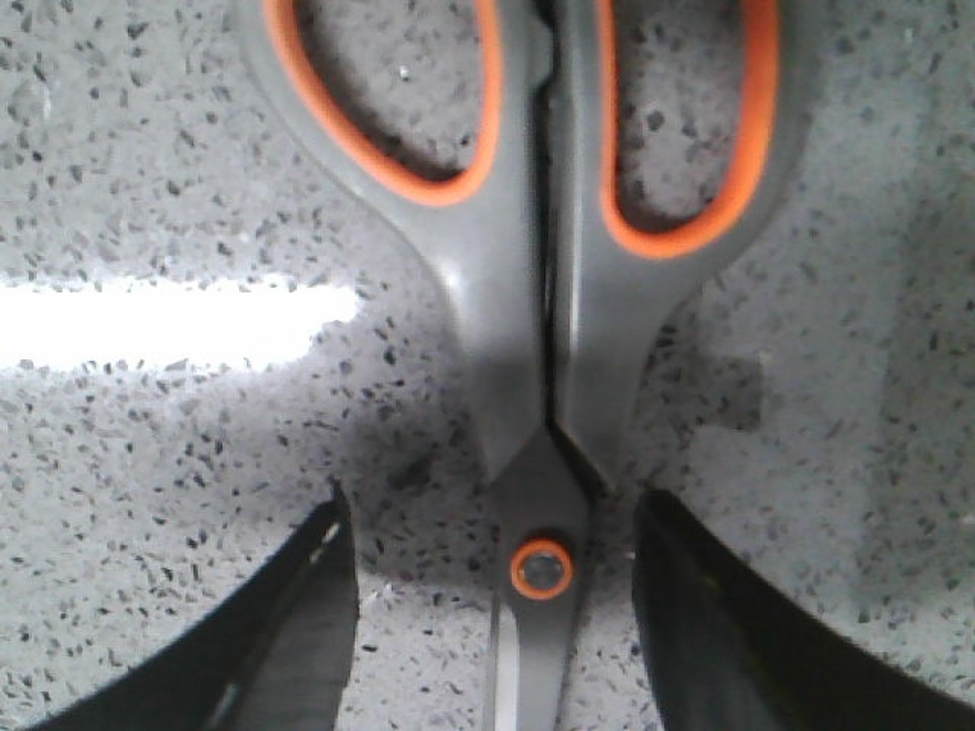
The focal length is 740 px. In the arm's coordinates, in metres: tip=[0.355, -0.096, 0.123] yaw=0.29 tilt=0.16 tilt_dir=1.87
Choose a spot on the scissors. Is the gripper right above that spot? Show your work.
Scissors: pixel (559, 300)
Spot straight below the gripper: (497, 530)
Offset right in the image ≈ 0.011 m
Offset up in the image ≈ 0.040 m
Image right, in the arm's axes = (cos(yaw), sin(yaw)) = (cos(0.29), sin(0.29)) = (0.958, 0.286)
Image up, in the arm's axes = (-sin(yaw), cos(yaw)) = (-0.286, 0.958)
Move = offset right · image right + offset up · image up = 0.011 · (0.958, 0.286) + 0.040 · (-0.286, 0.958) = (-0.001, 0.041) m
New position = tip + move = (0.355, -0.096) + (-0.001, 0.041) = (0.354, -0.055) m
Length of the move = √((-0.001)² + 0.041²) = 0.041 m
Lined up (within 0.02 m)? 0.041 ≥ 0.02, so no
